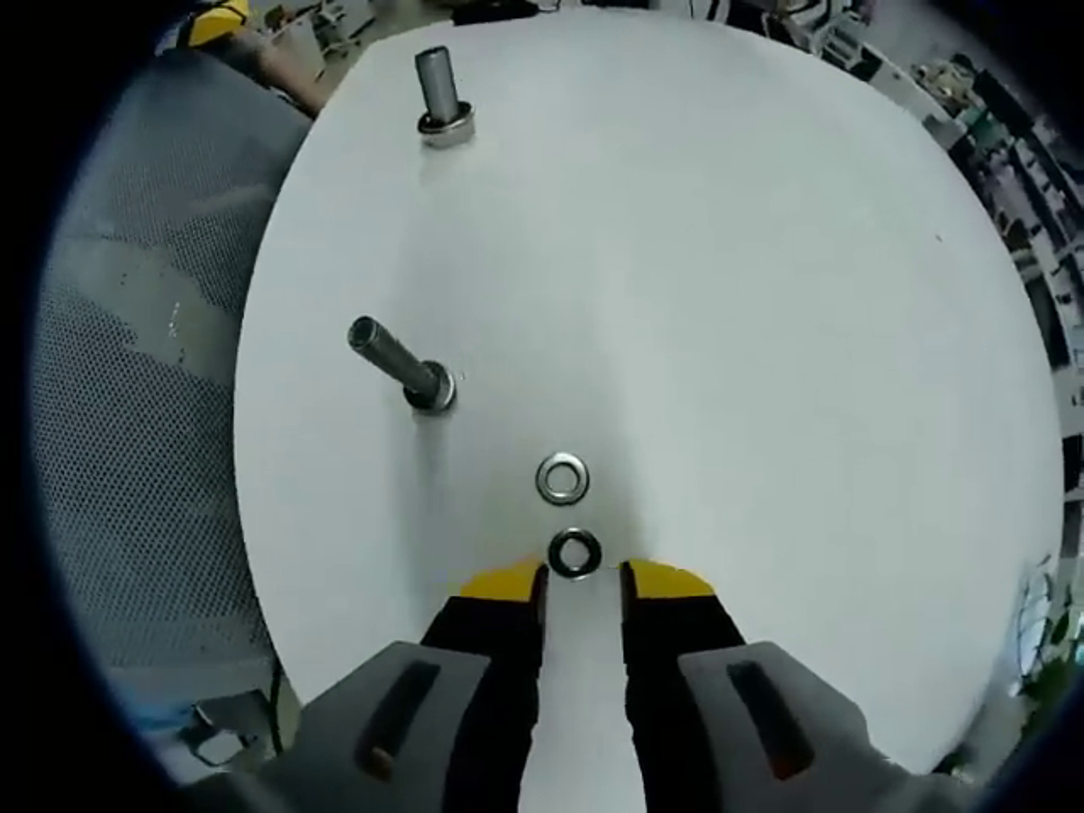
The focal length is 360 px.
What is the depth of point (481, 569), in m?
0.126
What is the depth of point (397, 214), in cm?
15.9
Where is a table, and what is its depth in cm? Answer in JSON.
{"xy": [763, 337], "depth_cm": 14.9}
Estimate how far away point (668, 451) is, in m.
0.137
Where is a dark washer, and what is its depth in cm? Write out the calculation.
Position in the image: (576, 549)
Edge pixels: (547, 554), (602, 554)
Size in pixels = 602 - 547 = 55 px
Actual size ≈ 2.1 cm
Depth = focal length * actual size / size in pixels = 360 * 2.1 / 55 = 13.7 cm
